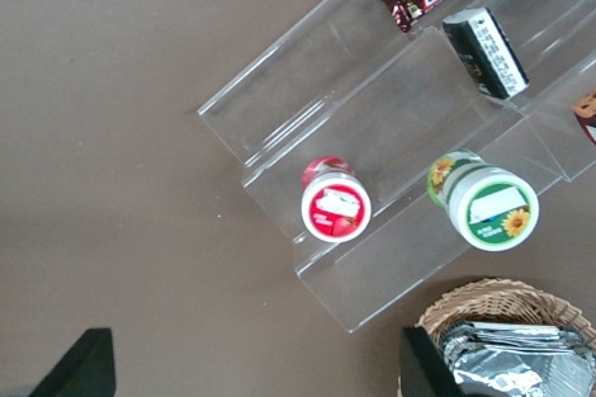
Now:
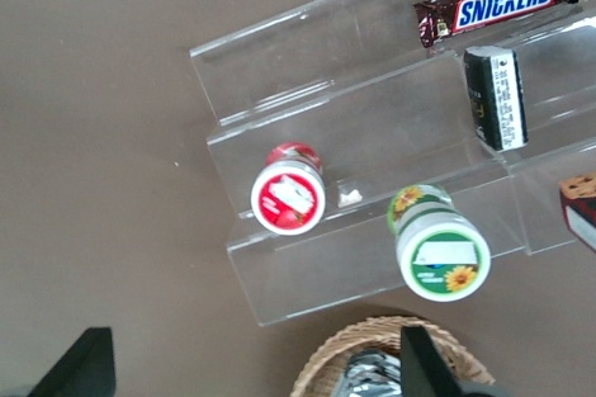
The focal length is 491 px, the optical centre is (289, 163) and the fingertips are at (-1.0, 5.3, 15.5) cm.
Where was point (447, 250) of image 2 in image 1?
[495, 201]
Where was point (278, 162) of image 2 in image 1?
[315, 180]
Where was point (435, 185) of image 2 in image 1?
[461, 150]
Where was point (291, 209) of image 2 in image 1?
[342, 217]
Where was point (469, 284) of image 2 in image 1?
[526, 225]
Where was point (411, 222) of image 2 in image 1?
[453, 189]
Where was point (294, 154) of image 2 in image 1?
[325, 167]
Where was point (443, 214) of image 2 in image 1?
[479, 171]
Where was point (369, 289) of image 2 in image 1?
[435, 265]
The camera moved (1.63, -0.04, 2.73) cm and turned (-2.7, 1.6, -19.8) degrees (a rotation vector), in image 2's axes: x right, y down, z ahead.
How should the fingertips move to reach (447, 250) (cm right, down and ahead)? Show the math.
Same point in image 1: (495, 201)
Lens distortion: small
Corrected for the turn = (495, 201) rotated by (2.7, -1.6, 19.8) degrees = (458, 242)
Parallax in x = 458 − 447 = 11 px
Pixels from centre = 458 − 289 = 169 px
Depth = (focal length × move right − pixels from centre × move ahead) ÷ parallax = (491 × 1.63 − 169 × 2.73) ÷ 11 = (800.33 − 461.37) ÷ 11 = 338.96 ÷ 11 = 30.8 cm
Right of the camera = (x − centre x) × depth ÷ focal length = (447 − 289) × 30.8 ÷ 491 = 9.9 cm
Down from the camera = (y − centre y) × depth ÷ focal length = (250 − 163) × 30.8 ÷ 491 = 5.5 cm
Offset = (right, down, depth) − fingertips = (9.9, 5.5, 30.8) − (-1.0, 5.3, 15.5) = (10.9, 0.2, 15.3) cm
Between the fingers? no
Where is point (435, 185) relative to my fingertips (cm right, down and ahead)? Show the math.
Same point in image 1: (461, 150)
Lens distortion: small
Corrected for the turn = (461, 150) rotated by (2.7, -1.6, 19.8) degrees = (444, 184)
Parallax in x = 444 − 435 = 9 px, too small to triangulate
Estimated depth ≈ 37.5 cm
Right of the camera = (x − centre x) × depth ÷ focal length = (435 − 289) × 37.5 ÷ 491 = 11.2 cm
Down from the camera = (y − centre y) × depth ÷ focal length = (185 − 163) × 37.5 ÷ 491 = 1.7 cm
Offset = (right, down, depth) − fingertips = (11.2, 1.7, 37.5) − (-1.0, 5.3, 15.5) = (12.2, -3.6, 22.0) cm
Between the fingers? no
